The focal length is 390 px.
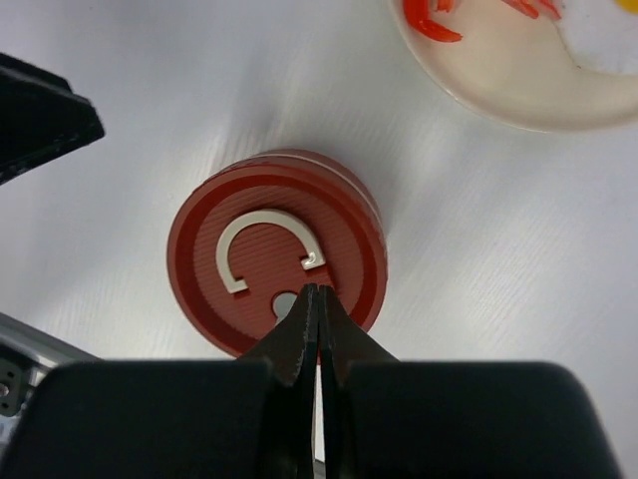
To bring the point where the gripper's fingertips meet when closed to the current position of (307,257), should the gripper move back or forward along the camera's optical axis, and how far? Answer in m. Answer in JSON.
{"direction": "forward", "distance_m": 0.045}

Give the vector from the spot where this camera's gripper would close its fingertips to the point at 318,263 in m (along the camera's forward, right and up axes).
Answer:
(0.046, 0.000, 0.009)

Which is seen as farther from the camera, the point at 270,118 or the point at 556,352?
the point at 556,352

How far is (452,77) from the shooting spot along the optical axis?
7.95 inches

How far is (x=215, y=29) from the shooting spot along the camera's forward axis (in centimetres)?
21.7

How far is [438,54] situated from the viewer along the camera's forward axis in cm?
19.9

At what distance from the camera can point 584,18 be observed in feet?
0.60

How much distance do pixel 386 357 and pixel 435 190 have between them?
171mm

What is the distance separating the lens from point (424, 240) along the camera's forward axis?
24.6 centimetres

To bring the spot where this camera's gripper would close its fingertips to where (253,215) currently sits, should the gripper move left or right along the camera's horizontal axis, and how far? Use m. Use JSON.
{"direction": "left", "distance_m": 0.032}

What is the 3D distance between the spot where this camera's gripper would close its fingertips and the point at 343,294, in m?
0.06

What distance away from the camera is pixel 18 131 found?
0.11 m

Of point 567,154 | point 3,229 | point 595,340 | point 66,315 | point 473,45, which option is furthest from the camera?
point 66,315

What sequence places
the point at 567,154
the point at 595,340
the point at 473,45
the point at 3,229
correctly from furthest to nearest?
the point at 3,229 → the point at 595,340 → the point at 567,154 → the point at 473,45

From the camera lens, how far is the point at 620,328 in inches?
9.89

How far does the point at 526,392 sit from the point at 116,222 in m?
0.29

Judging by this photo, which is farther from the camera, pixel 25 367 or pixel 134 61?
pixel 25 367

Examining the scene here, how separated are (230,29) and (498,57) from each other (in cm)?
14.5

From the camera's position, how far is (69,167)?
0.26 meters

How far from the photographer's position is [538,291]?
24.9 centimetres

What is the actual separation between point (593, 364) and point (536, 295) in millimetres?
69

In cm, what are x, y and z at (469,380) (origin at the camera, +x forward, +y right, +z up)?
(3.3, 1.3, -1.2)

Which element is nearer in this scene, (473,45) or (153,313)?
(473,45)

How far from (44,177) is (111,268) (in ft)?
0.25

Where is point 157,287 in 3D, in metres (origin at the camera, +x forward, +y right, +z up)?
(0.285, -0.122, -0.032)

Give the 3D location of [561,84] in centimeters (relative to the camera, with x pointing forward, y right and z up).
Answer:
(19.9, 12.3, 8.2)

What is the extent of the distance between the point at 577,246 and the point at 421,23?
6.29 inches
